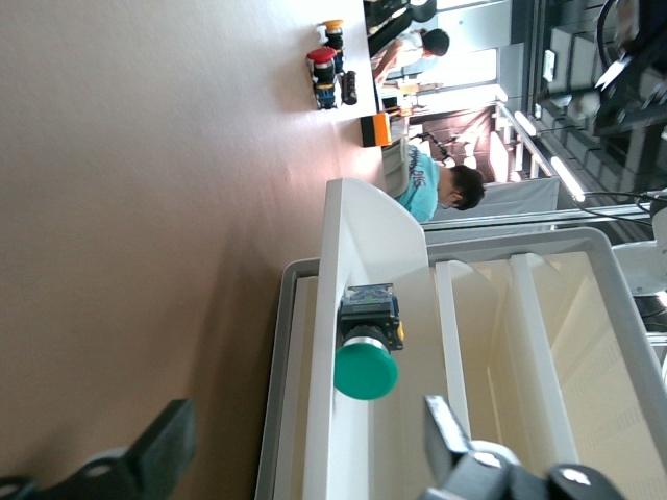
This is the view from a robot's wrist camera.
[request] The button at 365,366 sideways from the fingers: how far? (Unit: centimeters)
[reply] 2.6 cm to the right
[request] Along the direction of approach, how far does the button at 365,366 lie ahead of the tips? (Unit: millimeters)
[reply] 63 mm
